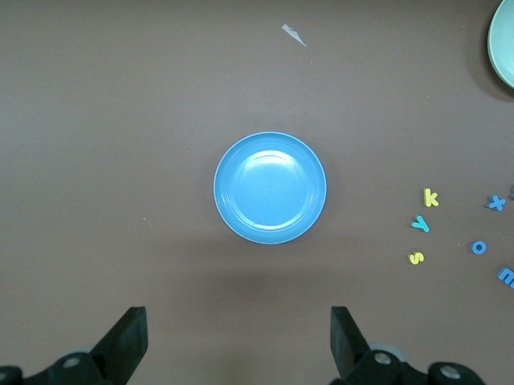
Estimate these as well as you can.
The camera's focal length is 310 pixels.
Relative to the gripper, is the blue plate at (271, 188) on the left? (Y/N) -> N
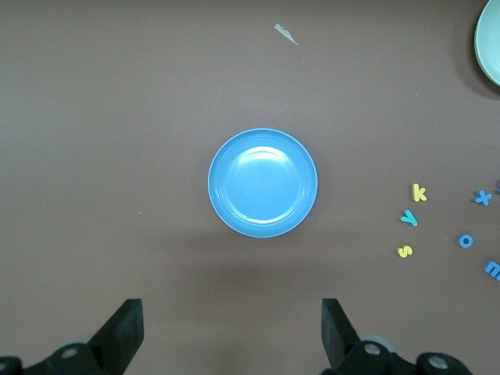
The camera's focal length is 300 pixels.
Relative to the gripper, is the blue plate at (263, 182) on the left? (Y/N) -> N
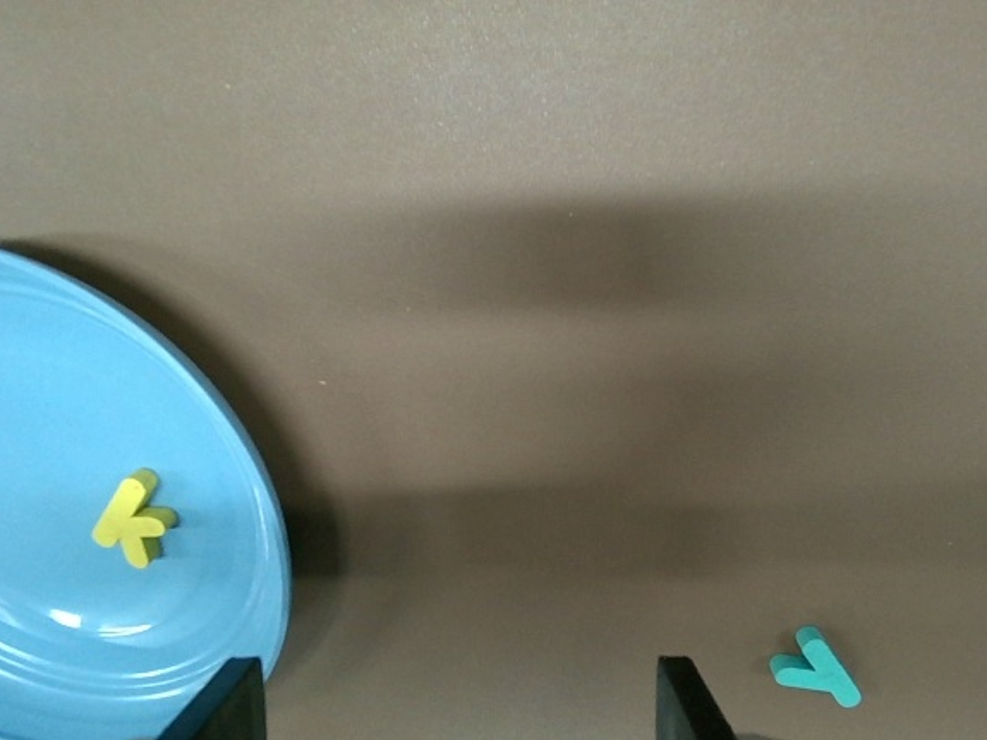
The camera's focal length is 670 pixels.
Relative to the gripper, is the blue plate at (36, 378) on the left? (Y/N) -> Y
